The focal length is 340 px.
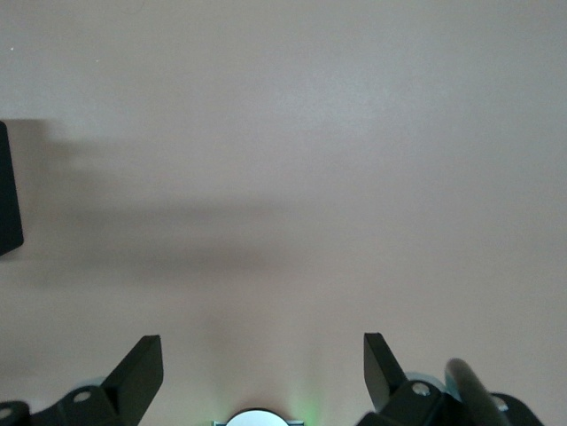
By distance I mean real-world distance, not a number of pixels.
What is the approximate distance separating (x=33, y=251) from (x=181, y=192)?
1.005ft

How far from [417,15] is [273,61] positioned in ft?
0.813

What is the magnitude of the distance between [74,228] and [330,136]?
495mm

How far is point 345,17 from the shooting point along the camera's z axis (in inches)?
21.96

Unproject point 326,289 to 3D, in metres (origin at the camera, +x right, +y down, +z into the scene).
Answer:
(0.077, 0.142, 0.649)

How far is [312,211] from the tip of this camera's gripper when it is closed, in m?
0.465

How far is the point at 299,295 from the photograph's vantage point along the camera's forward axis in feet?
2.137

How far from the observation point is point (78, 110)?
587mm

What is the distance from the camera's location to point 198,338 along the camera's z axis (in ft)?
2.195

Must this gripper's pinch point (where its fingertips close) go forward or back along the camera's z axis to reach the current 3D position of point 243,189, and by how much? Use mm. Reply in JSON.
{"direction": "forward", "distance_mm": 449}

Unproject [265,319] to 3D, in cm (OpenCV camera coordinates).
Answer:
(-3.9, 20.1, 66.0)

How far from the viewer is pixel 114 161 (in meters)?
0.604

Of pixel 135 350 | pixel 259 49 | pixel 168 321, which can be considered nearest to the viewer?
pixel 135 350

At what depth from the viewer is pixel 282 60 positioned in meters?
0.571

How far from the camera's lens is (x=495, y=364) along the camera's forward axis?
0.677 meters

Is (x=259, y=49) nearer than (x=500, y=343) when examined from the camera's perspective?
Yes

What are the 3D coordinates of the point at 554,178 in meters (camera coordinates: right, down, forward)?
(0.479, -0.063, 0.606)

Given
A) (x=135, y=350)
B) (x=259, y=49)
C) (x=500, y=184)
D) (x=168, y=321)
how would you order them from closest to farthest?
1. (x=135, y=350)
2. (x=259, y=49)
3. (x=500, y=184)
4. (x=168, y=321)

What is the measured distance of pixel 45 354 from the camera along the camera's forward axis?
26.64 inches

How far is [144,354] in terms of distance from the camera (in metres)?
0.132

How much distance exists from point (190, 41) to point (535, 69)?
0.581 meters

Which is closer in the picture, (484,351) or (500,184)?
(500,184)

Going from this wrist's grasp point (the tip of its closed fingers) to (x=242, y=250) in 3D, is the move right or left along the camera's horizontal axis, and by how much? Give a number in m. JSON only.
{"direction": "left", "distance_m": 0.069}

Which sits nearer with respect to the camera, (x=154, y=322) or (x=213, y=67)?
(x=213, y=67)

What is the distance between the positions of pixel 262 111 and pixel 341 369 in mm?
517

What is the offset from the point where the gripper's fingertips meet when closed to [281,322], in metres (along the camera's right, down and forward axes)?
(0.002, 0.149, 0.498)

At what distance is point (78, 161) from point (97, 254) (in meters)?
0.173
